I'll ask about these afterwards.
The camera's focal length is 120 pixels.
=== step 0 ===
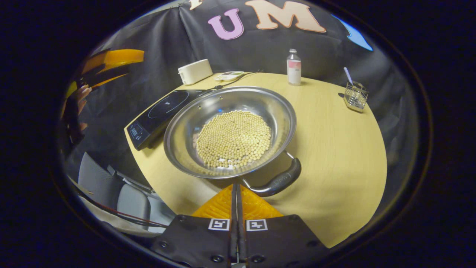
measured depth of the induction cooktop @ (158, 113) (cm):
36.1
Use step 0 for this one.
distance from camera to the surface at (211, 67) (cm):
76.5
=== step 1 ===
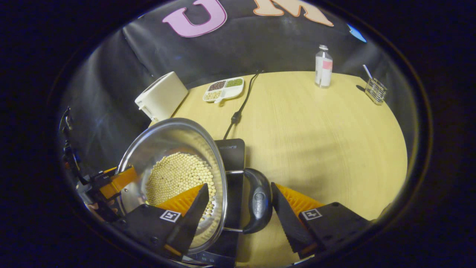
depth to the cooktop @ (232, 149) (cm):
20.0
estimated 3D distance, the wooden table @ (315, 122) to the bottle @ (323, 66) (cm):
22.9
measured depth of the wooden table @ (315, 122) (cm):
25.0
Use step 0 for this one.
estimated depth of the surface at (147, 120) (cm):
34.9
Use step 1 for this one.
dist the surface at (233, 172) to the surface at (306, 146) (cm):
16.2
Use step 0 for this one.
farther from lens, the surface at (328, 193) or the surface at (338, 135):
surface at (338, 135)
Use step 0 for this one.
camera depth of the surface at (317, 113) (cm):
29.2
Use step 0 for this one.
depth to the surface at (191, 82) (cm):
62.8
